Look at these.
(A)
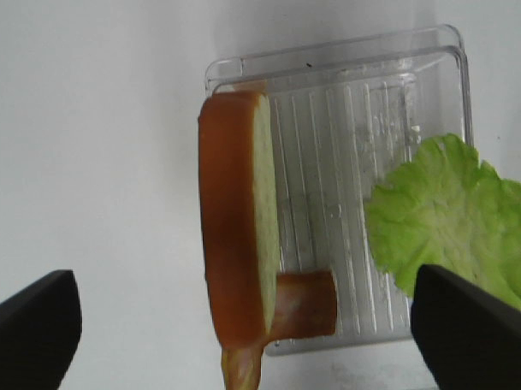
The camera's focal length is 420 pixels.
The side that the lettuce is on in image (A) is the right.
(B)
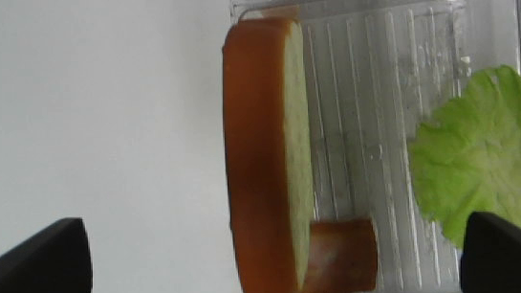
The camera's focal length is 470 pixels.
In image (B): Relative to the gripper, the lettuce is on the right.
